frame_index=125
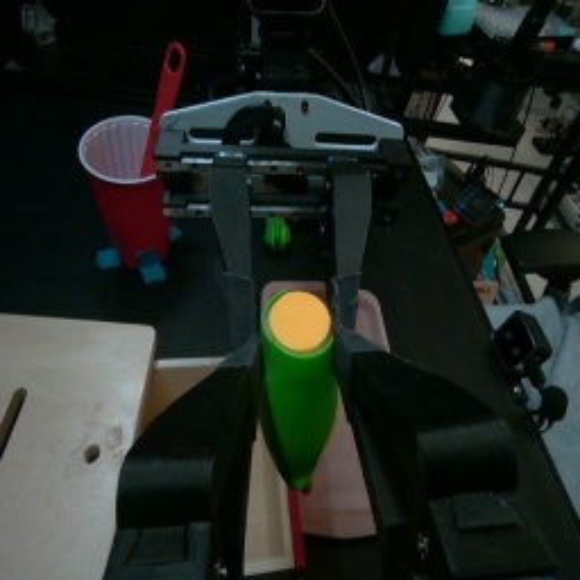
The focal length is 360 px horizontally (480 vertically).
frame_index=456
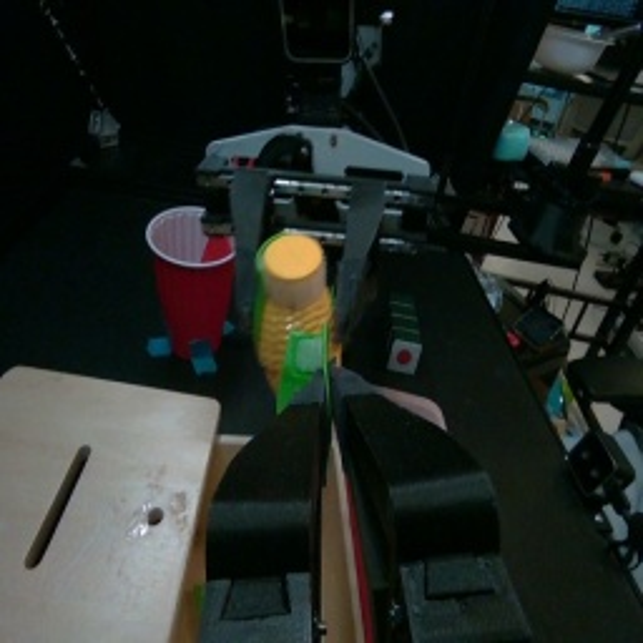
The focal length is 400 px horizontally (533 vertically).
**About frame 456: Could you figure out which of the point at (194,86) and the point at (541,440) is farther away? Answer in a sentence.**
The point at (194,86) is the farther one.

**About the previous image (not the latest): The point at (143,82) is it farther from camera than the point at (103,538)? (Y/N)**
Y

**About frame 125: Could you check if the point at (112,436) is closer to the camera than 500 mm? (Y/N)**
Y

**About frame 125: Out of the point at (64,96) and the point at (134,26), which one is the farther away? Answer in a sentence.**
That's the point at (134,26).

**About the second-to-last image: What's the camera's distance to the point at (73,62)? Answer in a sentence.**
The point at (73,62) sits about 580 mm away.

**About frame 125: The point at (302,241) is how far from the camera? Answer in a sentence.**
The depth is 445 mm.

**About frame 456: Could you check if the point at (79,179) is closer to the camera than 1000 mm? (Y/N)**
Y

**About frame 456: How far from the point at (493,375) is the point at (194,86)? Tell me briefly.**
roughly 602 mm

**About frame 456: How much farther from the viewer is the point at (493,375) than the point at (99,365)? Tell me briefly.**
Around 107 mm deeper.

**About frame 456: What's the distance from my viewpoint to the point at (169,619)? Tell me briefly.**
Approximately 173 mm.

